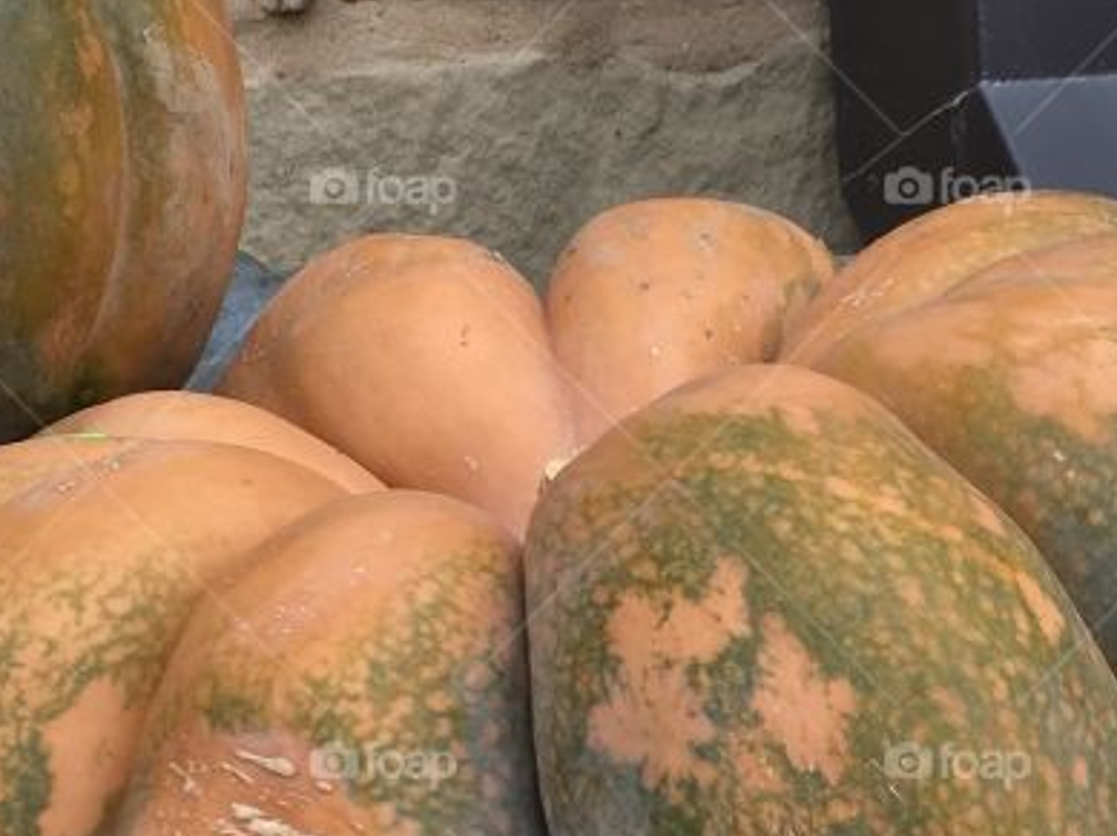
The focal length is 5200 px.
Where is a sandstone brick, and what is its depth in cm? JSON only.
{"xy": [544, 116], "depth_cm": 171.7}
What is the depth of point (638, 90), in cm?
173.9
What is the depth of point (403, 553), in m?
1.118
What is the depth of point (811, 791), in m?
1.070
